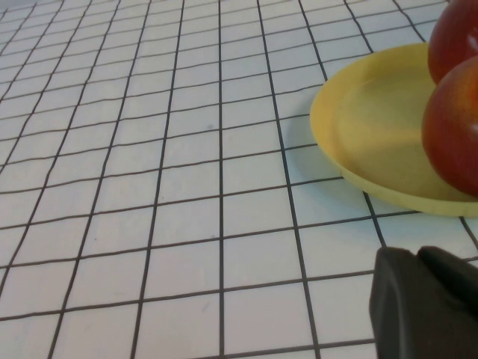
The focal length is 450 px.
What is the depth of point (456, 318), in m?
0.081
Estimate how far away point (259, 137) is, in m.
0.366
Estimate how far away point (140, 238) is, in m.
0.313
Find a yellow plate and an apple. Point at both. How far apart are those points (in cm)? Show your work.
Yellow plate: at (367, 110), depth ~ 35.6 cm
Apple: at (450, 119), depth ~ 25.0 cm
Difference across the image ~ 2.7 cm
Depth difference = 35.6 - 25.0 = 10.6 cm
Distance = sqrt(difference across the image**2 + depth difference**2) = sqrt(2.7**2 + 10.6**2) = 10.9 cm
